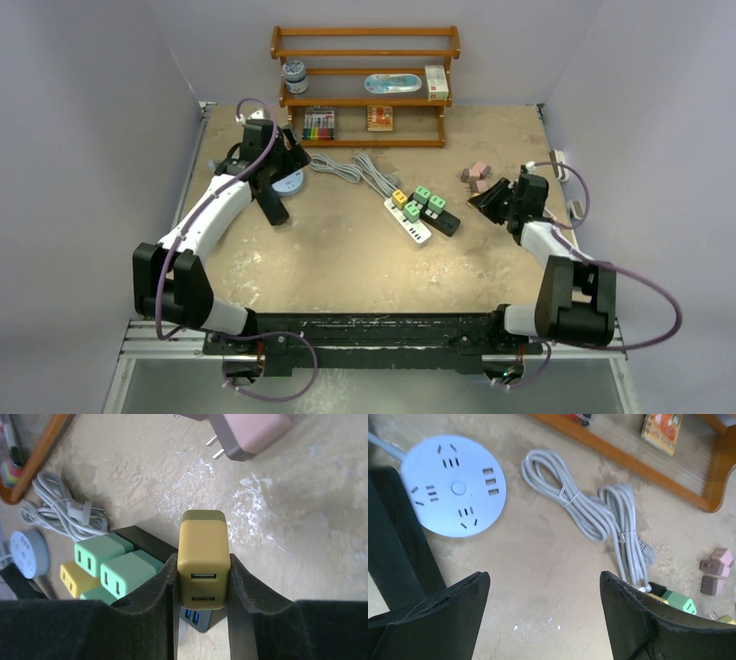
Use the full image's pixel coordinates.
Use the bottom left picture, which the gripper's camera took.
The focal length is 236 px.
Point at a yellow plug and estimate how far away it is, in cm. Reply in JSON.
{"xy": [203, 557], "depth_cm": 11.1}
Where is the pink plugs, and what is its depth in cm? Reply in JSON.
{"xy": [246, 424], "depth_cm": 15.4}
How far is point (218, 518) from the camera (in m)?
0.130
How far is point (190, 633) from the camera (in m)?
0.270
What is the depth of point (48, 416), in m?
0.382
